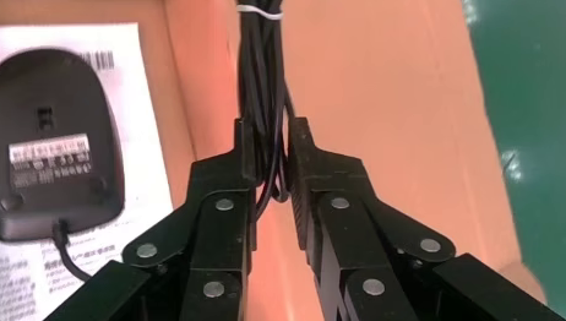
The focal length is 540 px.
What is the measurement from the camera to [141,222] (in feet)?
0.96

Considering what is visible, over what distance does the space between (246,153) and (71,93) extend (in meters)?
0.14

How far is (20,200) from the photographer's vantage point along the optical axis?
22.1 cm

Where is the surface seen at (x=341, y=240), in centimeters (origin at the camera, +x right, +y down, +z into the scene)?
(1.1, 1.5, 10.3)

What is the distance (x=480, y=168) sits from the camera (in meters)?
0.37

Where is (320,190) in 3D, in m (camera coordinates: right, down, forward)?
(0.008, 0.007, 0.122)

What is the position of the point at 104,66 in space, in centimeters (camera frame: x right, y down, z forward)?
(-10.0, -5.2, 28.8)

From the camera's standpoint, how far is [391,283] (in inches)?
3.62

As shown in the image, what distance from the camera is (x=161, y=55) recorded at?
1.021 ft

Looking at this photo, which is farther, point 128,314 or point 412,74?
point 412,74

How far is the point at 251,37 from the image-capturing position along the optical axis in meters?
0.14

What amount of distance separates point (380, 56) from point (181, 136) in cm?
12.9

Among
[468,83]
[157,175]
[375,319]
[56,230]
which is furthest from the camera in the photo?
[468,83]

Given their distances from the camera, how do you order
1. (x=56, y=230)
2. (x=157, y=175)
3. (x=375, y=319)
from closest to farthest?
(x=375, y=319) → (x=56, y=230) → (x=157, y=175)

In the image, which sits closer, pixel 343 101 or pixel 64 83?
pixel 64 83

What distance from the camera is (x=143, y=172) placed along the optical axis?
0.973ft

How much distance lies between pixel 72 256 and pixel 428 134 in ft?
0.72

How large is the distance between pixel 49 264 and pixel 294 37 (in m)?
0.17

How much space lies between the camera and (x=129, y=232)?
0.941 feet

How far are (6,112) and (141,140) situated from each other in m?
0.08

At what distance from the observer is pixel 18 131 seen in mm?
226

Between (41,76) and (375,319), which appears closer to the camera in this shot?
(375,319)

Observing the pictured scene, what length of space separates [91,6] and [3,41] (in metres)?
0.05
